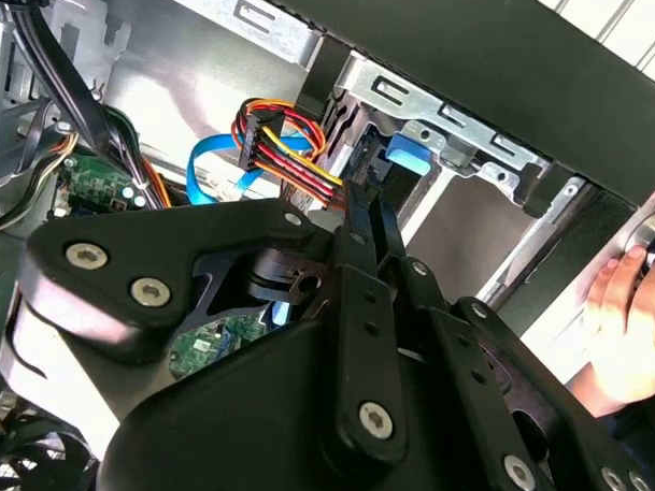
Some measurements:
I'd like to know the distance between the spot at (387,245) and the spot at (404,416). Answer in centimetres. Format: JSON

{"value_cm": 7.1}

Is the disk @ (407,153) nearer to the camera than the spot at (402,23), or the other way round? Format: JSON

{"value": "spot at (402,23)"}

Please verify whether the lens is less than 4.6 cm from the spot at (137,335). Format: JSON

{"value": false}

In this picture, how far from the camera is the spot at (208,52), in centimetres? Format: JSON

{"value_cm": 28.1}

